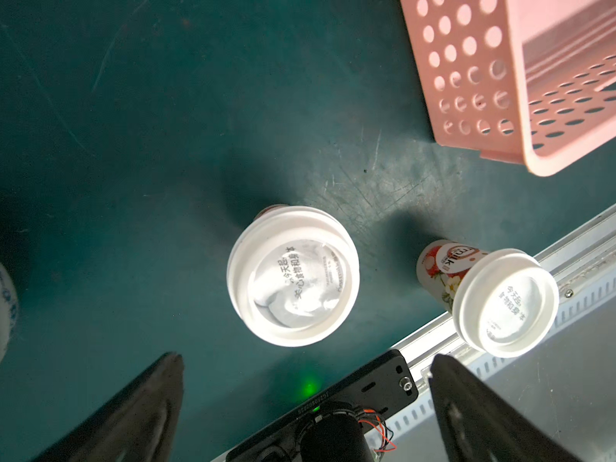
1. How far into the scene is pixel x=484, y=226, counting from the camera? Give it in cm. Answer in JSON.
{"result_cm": 24.5}
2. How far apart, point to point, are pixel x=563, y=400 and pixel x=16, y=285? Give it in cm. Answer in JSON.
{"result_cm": 60.8}
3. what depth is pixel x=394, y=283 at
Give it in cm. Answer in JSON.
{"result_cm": 24.0}
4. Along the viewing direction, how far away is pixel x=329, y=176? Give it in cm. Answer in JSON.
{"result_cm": 19.6}
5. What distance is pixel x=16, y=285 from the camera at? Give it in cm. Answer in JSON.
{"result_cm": 17.0}
